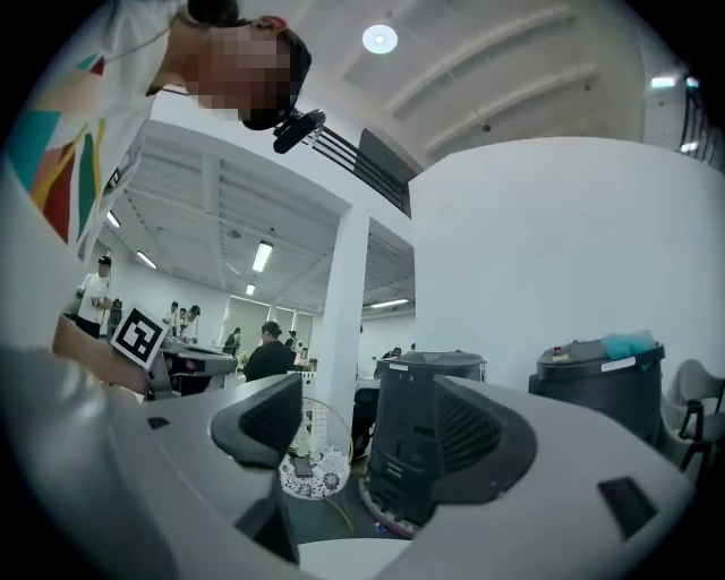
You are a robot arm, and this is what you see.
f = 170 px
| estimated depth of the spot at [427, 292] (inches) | 70.9 |
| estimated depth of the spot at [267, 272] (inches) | 147.4 |
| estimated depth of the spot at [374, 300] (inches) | 197.0 |
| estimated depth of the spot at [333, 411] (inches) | 37.3 |
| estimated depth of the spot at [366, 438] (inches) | 54.2 |
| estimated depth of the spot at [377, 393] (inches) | 52.9 |
